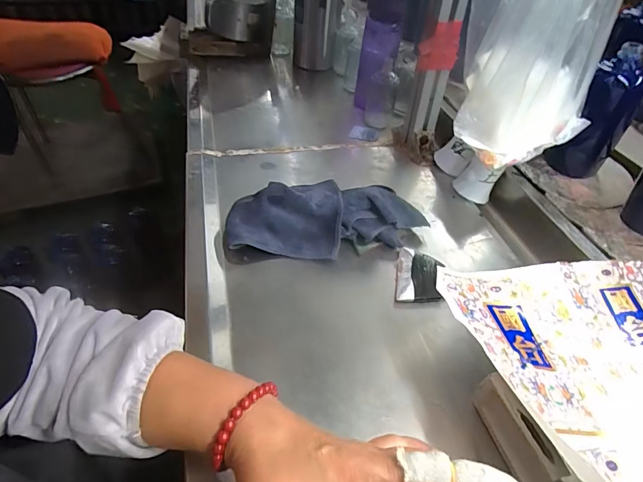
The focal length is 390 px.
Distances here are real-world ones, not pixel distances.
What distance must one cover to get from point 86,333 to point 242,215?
24.3 cm

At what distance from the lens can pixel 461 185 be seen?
1.981ft

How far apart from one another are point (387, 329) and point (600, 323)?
0.206 meters

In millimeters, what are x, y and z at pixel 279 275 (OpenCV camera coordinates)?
(-50, 41, 473)

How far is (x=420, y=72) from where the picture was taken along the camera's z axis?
0.602 meters

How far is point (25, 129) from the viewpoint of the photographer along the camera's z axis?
1515mm

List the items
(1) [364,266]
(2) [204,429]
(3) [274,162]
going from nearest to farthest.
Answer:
(2) [204,429] < (1) [364,266] < (3) [274,162]

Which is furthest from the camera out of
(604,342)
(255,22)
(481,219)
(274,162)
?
(255,22)

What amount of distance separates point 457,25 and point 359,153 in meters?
0.244

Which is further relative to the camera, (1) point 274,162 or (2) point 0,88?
(2) point 0,88

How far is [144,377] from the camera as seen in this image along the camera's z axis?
284mm

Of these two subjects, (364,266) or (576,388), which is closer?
(576,388)

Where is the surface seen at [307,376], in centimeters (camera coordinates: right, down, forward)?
(-1.3, 13.0, 38.6)

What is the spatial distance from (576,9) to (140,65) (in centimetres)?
212.1

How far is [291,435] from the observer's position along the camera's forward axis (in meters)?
0.246

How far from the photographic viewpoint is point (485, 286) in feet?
1.257

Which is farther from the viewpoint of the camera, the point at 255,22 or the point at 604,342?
the point at 255,22

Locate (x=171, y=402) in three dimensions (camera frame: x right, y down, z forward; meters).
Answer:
(-0.101, 0.108, 0.272)

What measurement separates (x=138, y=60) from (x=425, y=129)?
185.8 centimetres

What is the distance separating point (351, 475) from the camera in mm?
224

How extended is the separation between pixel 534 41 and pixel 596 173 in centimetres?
40.7

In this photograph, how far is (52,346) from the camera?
28.7cm

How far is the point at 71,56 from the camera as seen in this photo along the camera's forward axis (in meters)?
1.466
